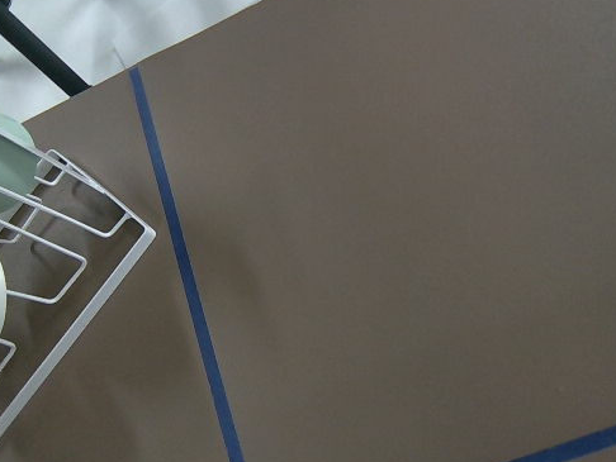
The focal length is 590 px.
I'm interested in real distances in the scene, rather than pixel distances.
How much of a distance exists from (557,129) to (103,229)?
0.343m

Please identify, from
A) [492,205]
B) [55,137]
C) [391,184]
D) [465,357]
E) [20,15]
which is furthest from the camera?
[20,15]

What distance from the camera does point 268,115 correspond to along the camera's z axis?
0.459 m

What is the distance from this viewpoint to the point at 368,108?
1.432ft

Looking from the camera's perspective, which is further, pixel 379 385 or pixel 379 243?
pixel 379 243

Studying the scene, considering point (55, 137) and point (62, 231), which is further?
point (55, 137)

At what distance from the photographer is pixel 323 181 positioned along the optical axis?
429mm

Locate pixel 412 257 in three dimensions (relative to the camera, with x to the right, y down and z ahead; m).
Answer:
(0.070, 0.018, 0.394)

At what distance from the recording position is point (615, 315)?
0.348 metres

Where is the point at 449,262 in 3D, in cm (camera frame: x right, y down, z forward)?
(9.3, 2.1, 38.6)

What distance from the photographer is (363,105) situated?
438mm

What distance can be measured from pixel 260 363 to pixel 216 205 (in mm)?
126

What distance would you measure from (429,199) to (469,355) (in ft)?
0.352

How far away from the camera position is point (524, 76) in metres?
0.409

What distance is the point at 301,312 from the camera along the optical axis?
0.405 metres

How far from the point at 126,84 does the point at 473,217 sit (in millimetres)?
313

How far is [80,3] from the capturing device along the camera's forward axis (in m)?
0.703

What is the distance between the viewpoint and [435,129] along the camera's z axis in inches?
16.38

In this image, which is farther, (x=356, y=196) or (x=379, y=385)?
(x=356, y=196)

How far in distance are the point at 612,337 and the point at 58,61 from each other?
1.806ft

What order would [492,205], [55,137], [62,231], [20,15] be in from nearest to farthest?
[492,205], [62,231], [55,137], [20,15]

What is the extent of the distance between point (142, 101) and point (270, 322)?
0.736 feet

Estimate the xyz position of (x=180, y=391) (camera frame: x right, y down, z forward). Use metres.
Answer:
(-0.090, 0.113, 0.413)
